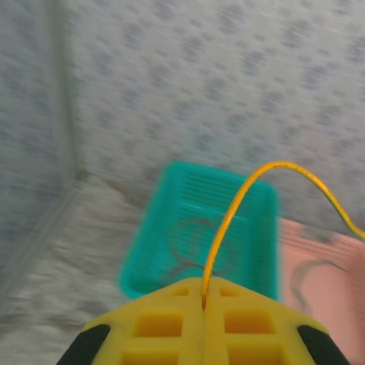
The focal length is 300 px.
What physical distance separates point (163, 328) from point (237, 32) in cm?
55.1

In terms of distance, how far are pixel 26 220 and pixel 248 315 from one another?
679 mm

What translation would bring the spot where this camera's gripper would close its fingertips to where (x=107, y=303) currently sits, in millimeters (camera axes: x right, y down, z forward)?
(-142, 185, 453)

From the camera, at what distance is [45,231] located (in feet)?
2.141

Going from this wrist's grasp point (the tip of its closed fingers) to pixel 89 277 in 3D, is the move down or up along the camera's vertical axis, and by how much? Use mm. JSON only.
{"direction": "down", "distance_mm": 146}

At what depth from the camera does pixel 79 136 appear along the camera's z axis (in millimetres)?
743

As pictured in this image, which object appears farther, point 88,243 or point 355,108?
point 88,243

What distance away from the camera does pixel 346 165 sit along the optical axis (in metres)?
0.642

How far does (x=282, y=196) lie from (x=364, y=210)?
0.204m

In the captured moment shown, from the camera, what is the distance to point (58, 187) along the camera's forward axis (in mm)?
763

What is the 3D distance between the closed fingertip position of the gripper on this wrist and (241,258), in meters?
0.583

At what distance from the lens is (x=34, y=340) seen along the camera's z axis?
48.8cm

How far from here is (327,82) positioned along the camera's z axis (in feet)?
1.776

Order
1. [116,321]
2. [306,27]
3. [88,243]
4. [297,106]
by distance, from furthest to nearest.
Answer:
[88,243], [297,106], [306,27], [116,321]

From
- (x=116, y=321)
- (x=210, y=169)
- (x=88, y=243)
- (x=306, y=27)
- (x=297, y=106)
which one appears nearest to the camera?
(x=116, y=321)

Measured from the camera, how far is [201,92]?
60.7cm

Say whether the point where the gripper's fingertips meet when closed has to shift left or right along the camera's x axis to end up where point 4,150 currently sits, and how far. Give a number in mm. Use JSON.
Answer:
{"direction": "left", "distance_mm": 314}

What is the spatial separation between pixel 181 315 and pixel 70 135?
71.5 cm

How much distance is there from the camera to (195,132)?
66.9 centimetres

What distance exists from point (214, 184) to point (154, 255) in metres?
0.220

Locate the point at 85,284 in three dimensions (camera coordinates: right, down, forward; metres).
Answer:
(-0.182, 0.192, 0.569)

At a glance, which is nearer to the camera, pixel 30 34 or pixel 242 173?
pixel 30 34

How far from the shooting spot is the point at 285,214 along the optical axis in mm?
769

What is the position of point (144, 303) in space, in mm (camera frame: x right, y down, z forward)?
(-9, 30, 74)

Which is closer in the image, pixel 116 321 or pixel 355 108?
pixel 116 321

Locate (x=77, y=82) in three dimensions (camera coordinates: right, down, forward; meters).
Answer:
(-0.224, -0.214, 0.650)

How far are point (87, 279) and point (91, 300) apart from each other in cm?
4.5
